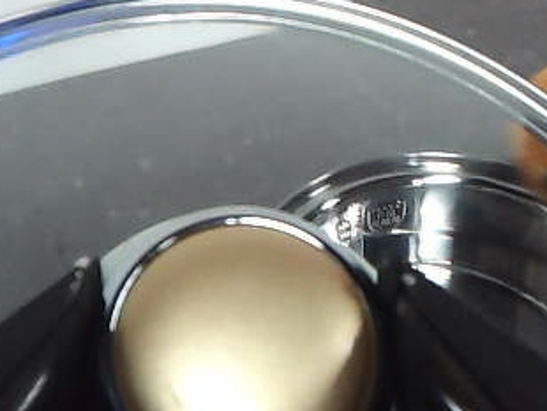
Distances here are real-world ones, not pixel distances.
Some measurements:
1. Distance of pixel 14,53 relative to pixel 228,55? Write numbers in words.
sixty-five centimetres
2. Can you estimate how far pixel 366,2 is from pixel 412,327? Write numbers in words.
eighty-six centimetres
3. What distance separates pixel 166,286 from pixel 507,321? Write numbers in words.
forty centimetres
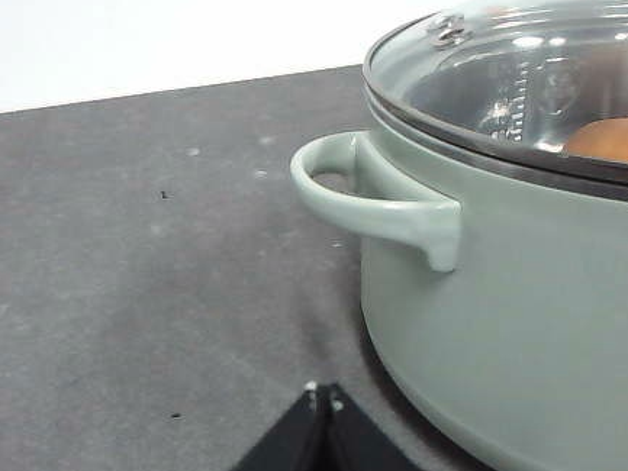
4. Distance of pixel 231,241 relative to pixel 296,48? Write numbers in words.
thirty-nine centimetres
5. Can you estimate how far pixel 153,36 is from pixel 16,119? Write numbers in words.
seventeen centimetres
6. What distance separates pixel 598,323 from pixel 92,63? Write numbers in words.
sixty-five centimetres
